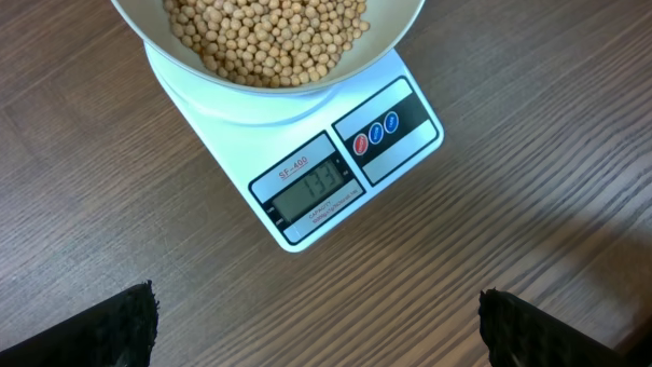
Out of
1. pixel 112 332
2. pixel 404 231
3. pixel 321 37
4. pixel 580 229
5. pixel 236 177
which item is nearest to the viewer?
pixel 112 332

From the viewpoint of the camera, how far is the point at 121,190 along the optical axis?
0.250 meters

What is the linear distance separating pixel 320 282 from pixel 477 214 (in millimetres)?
141

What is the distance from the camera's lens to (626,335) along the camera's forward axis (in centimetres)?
30.6

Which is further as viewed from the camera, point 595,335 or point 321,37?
point 595,335

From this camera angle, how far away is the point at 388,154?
0.859 feet

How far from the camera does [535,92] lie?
298mm

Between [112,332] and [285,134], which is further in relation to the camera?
[285,134]

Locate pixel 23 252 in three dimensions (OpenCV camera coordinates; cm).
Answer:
(-21.0, 4.7, 24.0)

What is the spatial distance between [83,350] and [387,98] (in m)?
0.231

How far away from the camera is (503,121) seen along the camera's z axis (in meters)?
0.293

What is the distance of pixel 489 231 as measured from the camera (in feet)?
0.951

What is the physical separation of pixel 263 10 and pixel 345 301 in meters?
0.211

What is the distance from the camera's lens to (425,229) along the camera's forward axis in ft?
0.924

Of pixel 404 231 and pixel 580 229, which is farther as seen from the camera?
pixel 580 229

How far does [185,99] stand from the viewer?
215 mm

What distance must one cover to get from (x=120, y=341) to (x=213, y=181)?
0.187 meters

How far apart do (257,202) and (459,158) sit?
16.7cm

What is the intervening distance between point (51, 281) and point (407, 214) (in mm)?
264

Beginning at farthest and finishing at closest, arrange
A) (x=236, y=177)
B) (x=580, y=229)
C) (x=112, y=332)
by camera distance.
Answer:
(x=580, y=229) > (x=236, y=177) > (x=112, y=332)

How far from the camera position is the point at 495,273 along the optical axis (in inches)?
11.40

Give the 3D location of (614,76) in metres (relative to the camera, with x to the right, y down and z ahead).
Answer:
(0.259, -0.096, 0.309)

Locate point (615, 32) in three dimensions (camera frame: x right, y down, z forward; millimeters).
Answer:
(261, -136, 311)
